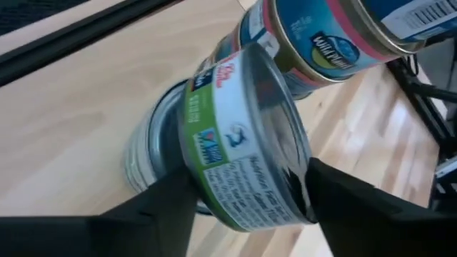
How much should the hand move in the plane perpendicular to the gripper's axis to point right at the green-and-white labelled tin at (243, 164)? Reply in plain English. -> 0.6 cm left and 1.7 cm up to line up with the green-and-white labelled tin at (243, 164).
